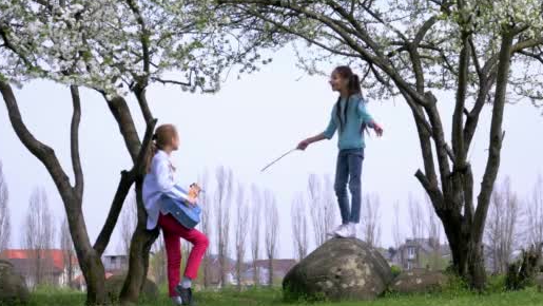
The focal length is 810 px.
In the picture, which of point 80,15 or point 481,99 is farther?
point 481,99

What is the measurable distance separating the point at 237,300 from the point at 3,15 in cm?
701

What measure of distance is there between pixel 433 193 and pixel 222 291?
6103 millimetres

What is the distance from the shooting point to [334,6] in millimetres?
15645

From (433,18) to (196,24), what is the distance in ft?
16.9

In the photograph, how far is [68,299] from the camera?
17.5 meters

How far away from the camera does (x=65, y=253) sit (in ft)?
119

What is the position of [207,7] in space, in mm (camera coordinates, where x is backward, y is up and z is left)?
(-14503, 2578, 1143)

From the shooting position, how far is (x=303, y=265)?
42.8 ft

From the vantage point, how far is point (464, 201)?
565 inches

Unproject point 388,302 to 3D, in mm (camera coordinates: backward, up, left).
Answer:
(-11554, -2123, -1665)

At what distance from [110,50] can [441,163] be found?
21.5 feet

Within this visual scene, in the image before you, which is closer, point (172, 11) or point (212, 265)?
point (172, 11)

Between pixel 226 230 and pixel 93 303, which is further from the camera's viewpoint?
pixel 226 230

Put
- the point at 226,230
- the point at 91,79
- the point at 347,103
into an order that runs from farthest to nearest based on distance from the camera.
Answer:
1. the point at 226,230
2. the point at 347,103
3. the point at 91,79

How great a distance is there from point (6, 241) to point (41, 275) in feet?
11.3

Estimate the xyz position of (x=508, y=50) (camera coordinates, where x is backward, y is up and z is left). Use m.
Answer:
(-12.90, 1.64, -3.78)

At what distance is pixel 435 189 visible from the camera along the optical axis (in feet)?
48.9

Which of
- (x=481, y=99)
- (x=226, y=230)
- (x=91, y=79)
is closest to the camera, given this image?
(x=91, y=79)

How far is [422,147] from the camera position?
645 inches

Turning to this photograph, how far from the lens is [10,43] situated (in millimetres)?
11585

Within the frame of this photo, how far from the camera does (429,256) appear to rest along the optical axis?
3651 cm

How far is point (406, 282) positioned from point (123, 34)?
239 inches
